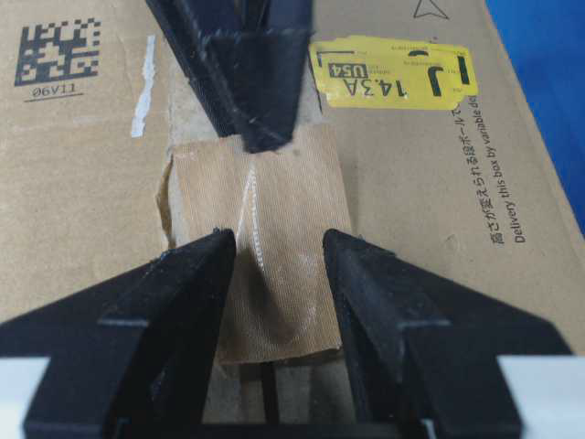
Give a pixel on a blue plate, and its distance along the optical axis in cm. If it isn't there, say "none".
none
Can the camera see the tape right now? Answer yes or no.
Yes.
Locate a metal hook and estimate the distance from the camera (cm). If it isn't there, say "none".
none
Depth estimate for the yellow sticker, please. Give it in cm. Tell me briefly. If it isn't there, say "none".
About 20.8 centimeters from the camera.
